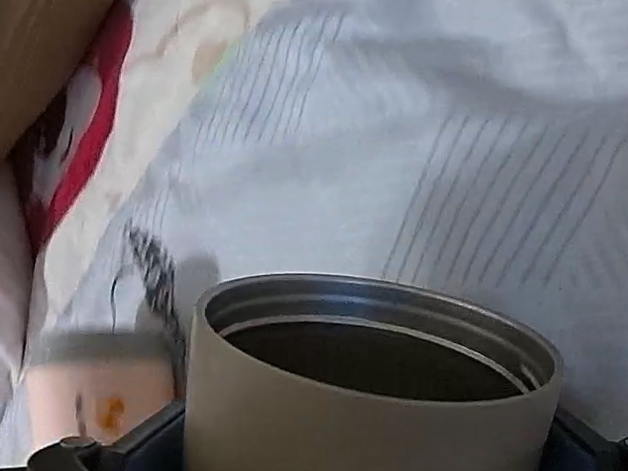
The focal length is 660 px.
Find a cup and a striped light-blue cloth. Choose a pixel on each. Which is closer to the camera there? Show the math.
Cup: pixel (368, 429), depth: about 9.6 cm
Striped light-blue cloth: pixel (487, 148), depth: about 18.0 cm
Comparison: 9.6 < 18.0
Closer: cup
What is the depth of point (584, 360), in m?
0.152
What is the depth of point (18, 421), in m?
0.389
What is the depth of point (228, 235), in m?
0.244
